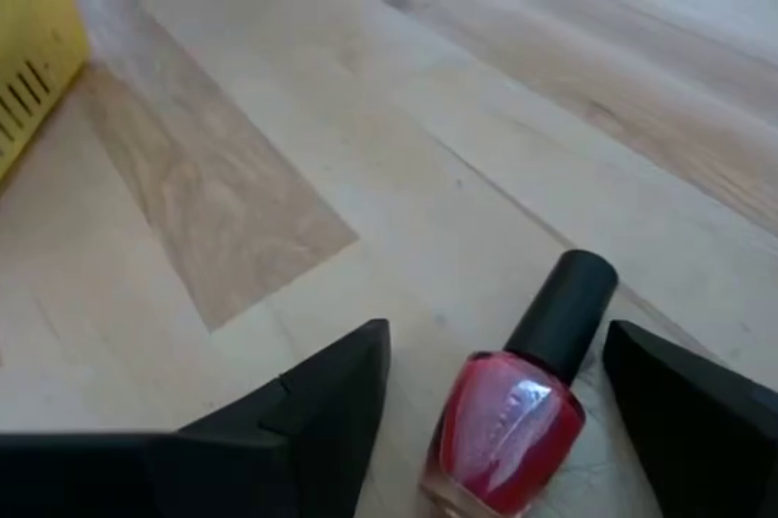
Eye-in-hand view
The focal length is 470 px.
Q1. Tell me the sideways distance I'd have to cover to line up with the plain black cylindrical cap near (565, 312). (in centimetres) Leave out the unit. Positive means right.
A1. 1.3

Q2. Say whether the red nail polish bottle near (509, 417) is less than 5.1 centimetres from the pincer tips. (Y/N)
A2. Y.

